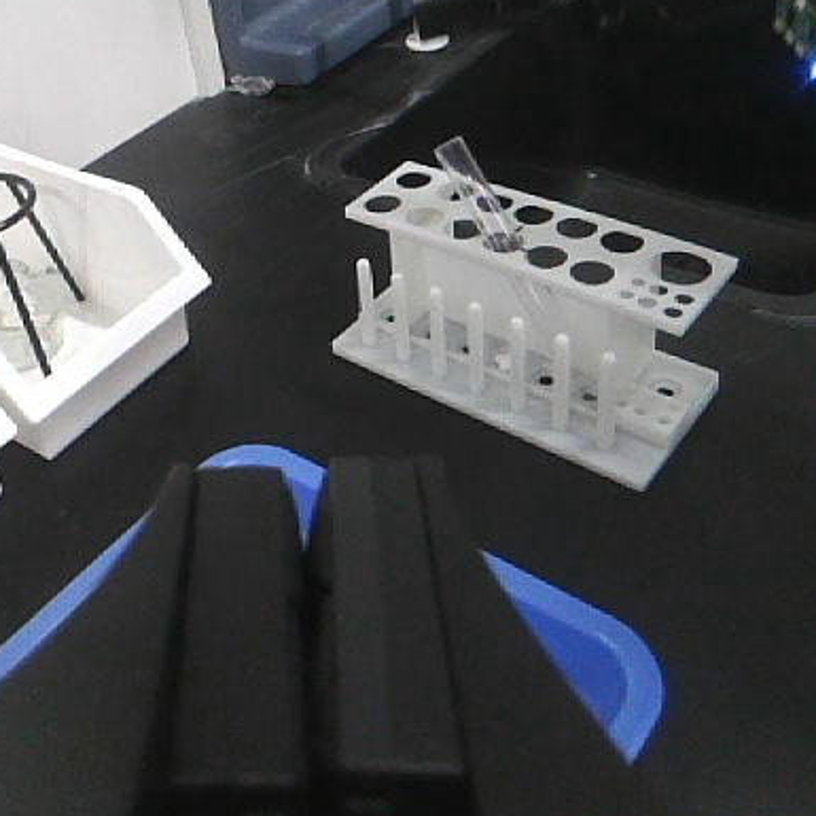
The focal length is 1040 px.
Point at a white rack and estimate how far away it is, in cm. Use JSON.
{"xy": [533, 340], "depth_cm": 61.2}
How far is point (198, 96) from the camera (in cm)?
104.0
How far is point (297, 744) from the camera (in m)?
0.079
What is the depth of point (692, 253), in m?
0.577
